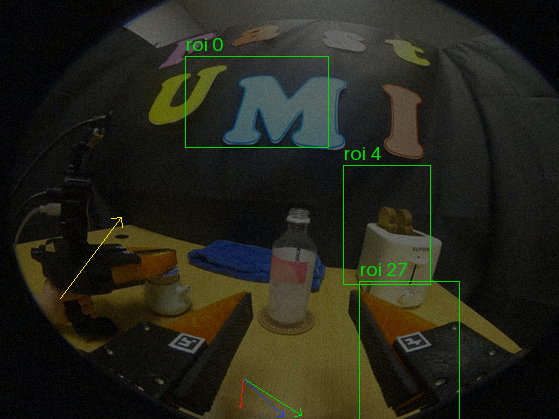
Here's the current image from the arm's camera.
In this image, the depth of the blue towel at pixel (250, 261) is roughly 44.3 cm.
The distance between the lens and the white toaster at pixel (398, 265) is 26.6 cm.
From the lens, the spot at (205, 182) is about 56.2 cm away.
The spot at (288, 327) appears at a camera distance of 24.0 cm.
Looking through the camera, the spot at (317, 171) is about 51.2 cm away.
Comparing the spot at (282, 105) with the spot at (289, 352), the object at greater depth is the spot at (282, 105).
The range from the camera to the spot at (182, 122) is 56.2 cm.
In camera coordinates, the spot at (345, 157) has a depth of 49.9 cm.
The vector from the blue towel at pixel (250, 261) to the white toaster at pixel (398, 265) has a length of 32.1 cm.
